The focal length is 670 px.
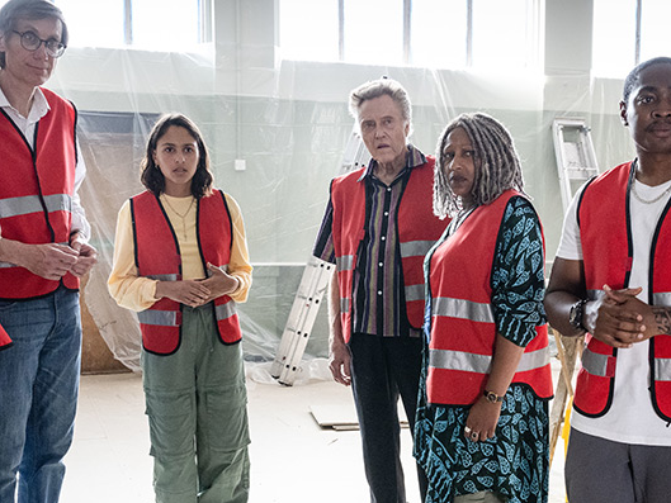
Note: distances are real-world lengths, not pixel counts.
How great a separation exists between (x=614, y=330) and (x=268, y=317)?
4.29m

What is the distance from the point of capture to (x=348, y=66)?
18.5ft

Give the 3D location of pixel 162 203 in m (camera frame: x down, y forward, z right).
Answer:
(-0.16, 2.11, -0.56)

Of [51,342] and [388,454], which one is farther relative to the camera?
[388,454]

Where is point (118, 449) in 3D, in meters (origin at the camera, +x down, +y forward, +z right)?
(1.06, 3.48, -1.16)

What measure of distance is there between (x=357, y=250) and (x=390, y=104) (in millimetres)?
442

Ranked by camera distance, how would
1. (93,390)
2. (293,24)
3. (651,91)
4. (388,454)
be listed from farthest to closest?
(293,24) → (93,390) → (388,454) → (651,91)

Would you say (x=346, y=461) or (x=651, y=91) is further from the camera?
(x=346, y=461)

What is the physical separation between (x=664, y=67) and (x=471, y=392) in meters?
0.78

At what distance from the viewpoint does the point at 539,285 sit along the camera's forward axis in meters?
1.55

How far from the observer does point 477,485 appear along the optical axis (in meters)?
1.53

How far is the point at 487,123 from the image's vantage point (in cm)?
164

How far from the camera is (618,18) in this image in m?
6.74

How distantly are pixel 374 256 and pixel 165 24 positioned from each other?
13.3 feet

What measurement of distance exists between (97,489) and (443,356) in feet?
6.75

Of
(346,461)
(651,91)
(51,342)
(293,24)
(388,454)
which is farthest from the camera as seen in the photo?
(293,24)

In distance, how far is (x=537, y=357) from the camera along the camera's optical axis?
1.60 meters

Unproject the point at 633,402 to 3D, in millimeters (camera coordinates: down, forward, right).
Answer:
(304, 1404, 595)

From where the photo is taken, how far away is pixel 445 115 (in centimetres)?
589

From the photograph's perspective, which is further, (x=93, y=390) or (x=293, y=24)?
(x=293, y=24)

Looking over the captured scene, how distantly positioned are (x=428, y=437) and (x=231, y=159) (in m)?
3.99

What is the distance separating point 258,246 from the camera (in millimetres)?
5394

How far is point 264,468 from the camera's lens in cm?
325
